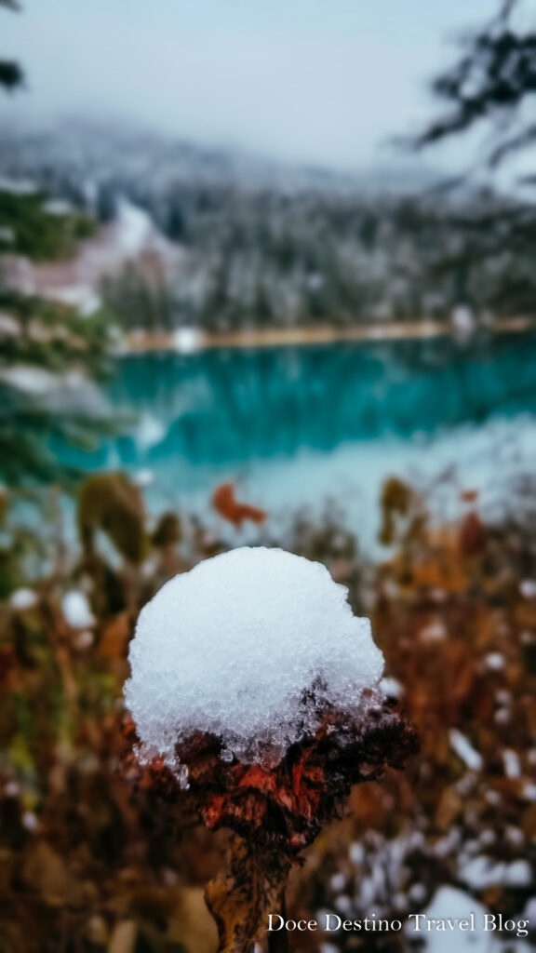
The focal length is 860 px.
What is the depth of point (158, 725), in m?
0.185
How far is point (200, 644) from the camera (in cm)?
18.6
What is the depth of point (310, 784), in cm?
17.2
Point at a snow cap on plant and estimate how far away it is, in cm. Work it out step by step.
Position in the image: (262, 692)
Edge pixels: (196, 567), (326, 819)
Span in the image = sqrt((326 - 196)**2 + (819 - 567)**2) = 284 px
Physical span ~ 6.0 cm
Distance = focal length * physical span / span in the image = 860 * 6.0 / 284 = 18.2 cm
